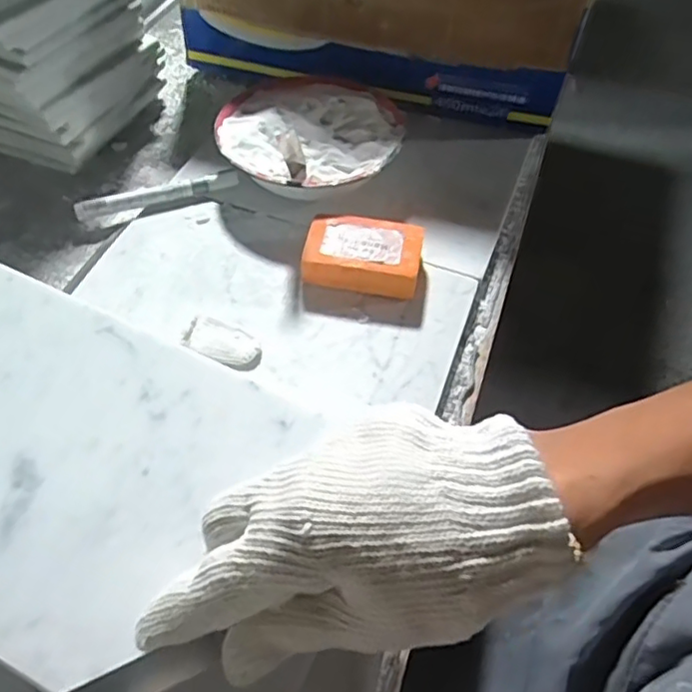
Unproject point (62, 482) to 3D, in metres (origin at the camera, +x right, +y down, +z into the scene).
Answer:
(-0.127, 0.061, 0.283)

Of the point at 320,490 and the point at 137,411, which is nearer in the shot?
the point at 320,490

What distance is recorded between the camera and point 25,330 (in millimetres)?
331

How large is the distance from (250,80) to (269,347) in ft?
1.266

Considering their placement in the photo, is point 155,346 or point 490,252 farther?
point 490,252

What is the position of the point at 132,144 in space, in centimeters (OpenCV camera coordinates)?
(-22.0, -20.8, 63.4)

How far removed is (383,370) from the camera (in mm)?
460

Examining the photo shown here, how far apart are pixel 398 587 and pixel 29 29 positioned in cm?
52.5

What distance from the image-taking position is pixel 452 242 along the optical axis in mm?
542

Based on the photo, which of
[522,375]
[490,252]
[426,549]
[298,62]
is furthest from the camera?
[522,375]

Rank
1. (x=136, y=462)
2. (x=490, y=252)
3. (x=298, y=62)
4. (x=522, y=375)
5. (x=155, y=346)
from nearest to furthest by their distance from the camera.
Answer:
(x=136, y=462), (x=155, y=346), (x=490, y=252), (x=298, y=62), (x=522, y=375)

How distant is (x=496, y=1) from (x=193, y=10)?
0.321m

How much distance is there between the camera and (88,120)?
577 mm

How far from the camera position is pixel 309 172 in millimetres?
539

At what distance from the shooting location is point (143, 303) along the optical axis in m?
0.494

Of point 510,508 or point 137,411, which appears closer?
point 510,508

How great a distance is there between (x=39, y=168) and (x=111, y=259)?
0.563 feet

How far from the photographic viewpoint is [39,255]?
54.0 cm

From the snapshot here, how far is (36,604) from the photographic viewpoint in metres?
0.251

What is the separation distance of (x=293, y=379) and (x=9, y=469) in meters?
0.207

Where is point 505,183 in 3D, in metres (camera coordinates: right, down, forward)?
(0.157, -0.160, 0.603)

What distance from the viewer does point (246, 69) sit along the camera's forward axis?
691 millimetres

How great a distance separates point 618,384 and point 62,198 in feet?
4.624
